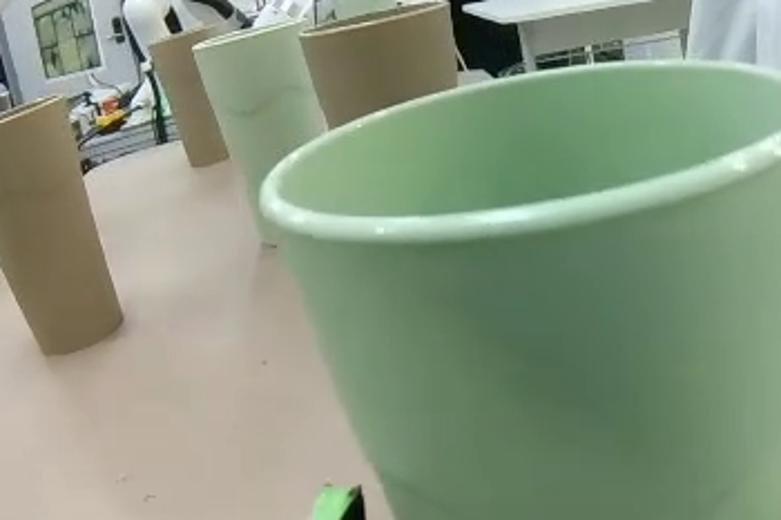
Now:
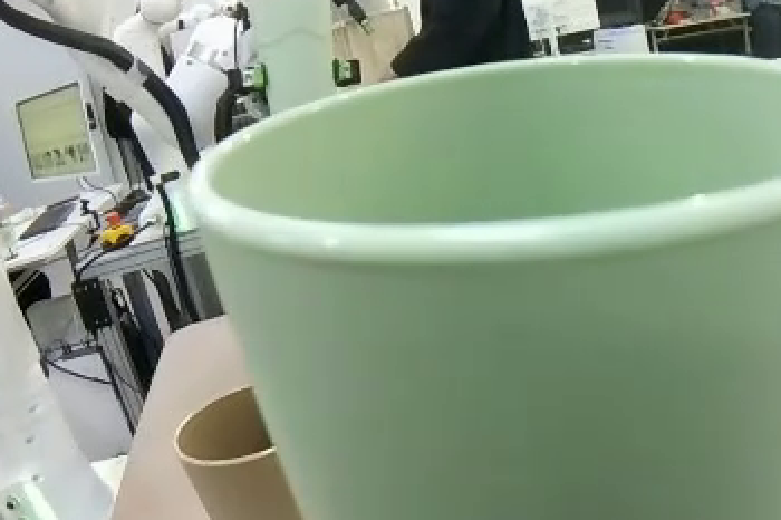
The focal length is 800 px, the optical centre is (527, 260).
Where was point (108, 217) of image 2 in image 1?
[107, 107]
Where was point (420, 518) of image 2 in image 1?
on the gripper
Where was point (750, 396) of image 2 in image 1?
on the gripper
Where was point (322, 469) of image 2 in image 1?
on the gripper
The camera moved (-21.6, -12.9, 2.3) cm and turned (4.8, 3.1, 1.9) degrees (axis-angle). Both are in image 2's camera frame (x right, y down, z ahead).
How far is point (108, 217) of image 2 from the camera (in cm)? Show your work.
In image 1: (107, 107)
Lens distortion: too large to triangulate
Depth ≈ 247.0 cm
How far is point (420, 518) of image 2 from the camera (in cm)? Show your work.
In image 1: it moves with the camera, so can't triangulate
Depth ≈ 6.5 cm
